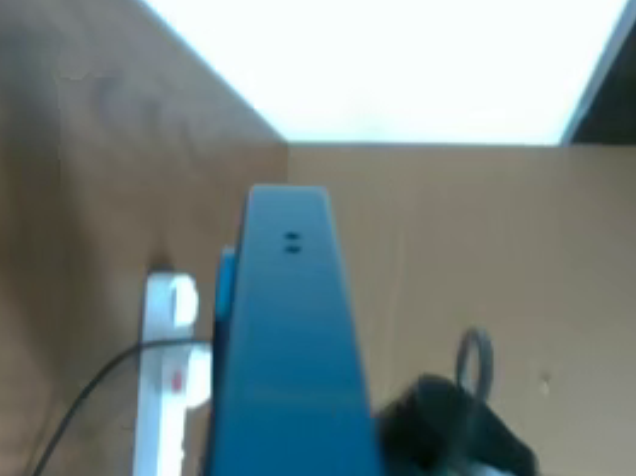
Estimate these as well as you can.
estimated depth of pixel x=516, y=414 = 98.7 cm.
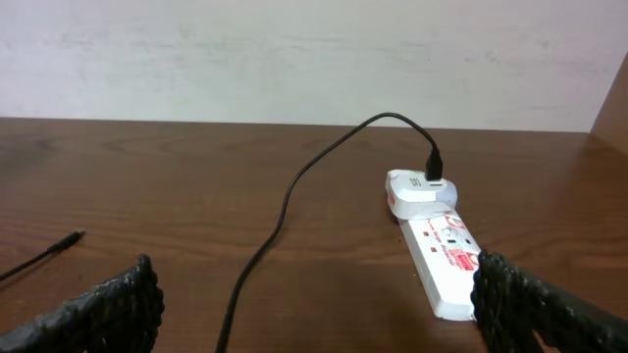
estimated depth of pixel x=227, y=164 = 48.1 cm.
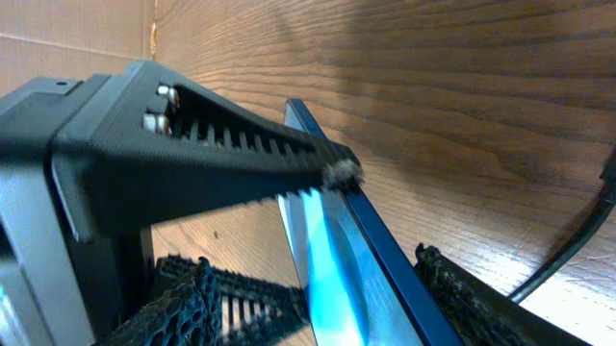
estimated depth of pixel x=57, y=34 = 62.0 cm.
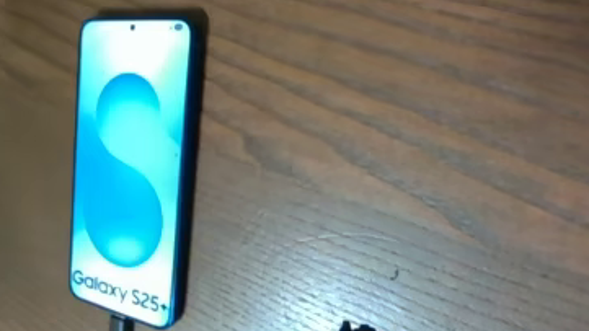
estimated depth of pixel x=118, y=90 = 26.6 cm.
